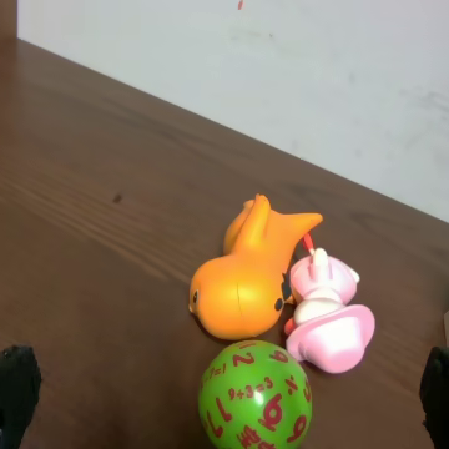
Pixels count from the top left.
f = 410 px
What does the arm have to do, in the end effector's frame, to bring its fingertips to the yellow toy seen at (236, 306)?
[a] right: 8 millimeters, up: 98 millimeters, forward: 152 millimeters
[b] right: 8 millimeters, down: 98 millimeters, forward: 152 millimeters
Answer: [b] right: 8 millimeters, down: 98 millimeters, forward: 152 millimeters
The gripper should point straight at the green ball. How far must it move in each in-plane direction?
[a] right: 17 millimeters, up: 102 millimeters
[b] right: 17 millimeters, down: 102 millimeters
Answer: [b] right: 17 millimeters, down: 102 millimeters
